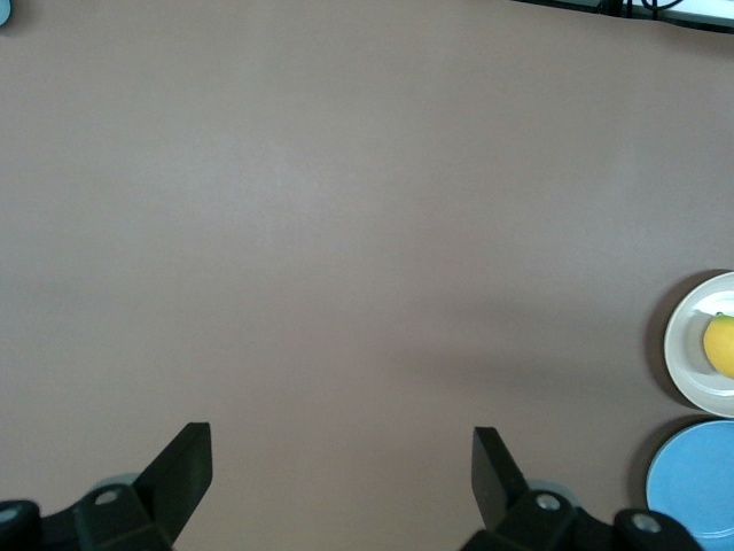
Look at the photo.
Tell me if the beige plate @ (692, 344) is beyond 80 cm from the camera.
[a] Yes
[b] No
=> b
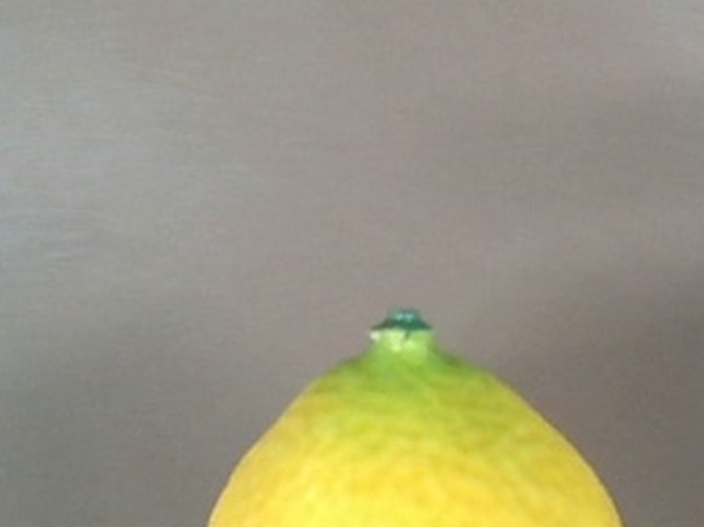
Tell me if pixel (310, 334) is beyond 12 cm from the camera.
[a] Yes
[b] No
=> a
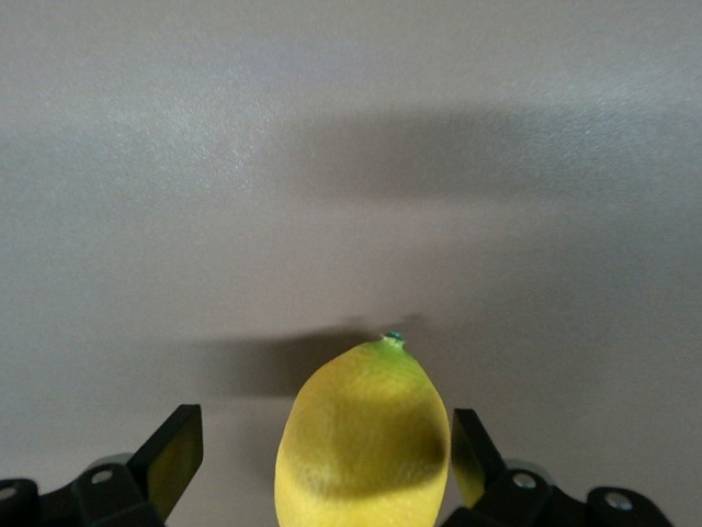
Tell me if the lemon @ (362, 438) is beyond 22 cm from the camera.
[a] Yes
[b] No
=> b
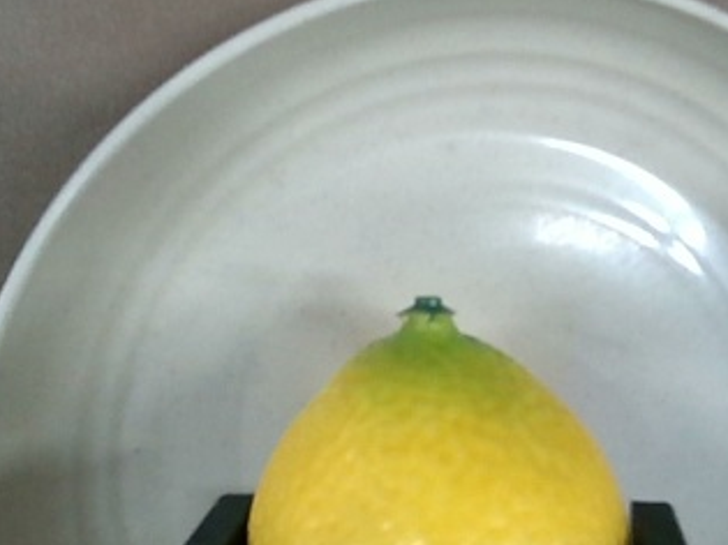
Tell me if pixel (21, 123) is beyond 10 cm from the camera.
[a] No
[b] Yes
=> b
